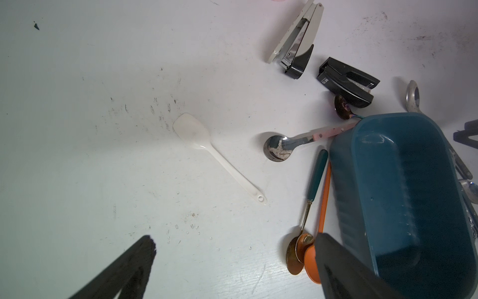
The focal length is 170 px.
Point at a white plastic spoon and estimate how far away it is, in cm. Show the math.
Pixel: (188, 127)
Edge pixels: (178, 117), (264, 204)
Span in the image = sqrt((264 - 178)^2 + (204 - 117)^2) = 122 px
Physical span ≈ 18.4 cm
Depth = focal length * physical span / span in the image = 170 * 18.4 / 122 = 25.6 cm
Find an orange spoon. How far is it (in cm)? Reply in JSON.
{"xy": [309, 258], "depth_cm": 25.1}
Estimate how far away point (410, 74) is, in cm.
34.5
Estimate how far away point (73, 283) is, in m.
0.22
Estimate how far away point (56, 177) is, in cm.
23.1
